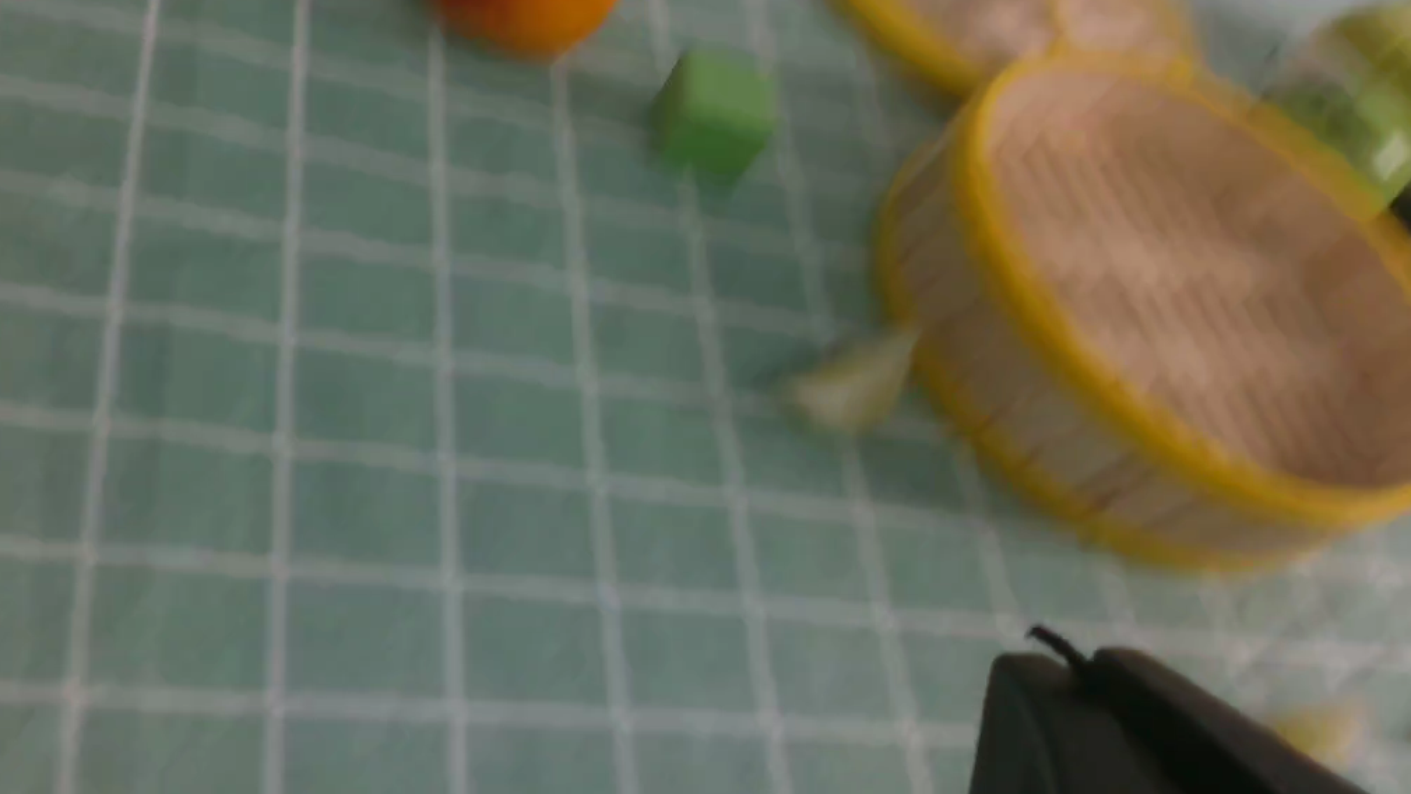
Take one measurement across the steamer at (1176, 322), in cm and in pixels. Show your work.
Real size ≈ 21.4 cm
Opposite edges: (941, 134), (1410, 509)
Size in the image = sqrt((1410 - 941)^2 + (509 - 134)^2) = 600 px
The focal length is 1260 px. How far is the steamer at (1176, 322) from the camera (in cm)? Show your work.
Distance = focal length * real size / size in the image = 1260 * 21.4 / 600 = 44.9 cm
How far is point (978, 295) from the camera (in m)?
0.443
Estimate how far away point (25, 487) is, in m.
0.340
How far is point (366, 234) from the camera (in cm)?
42.6
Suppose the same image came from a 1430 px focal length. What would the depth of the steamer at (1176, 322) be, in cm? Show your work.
Distance = focal length * real size / size in the image = 1430 * 21.4 / 600 = 51.0 cm
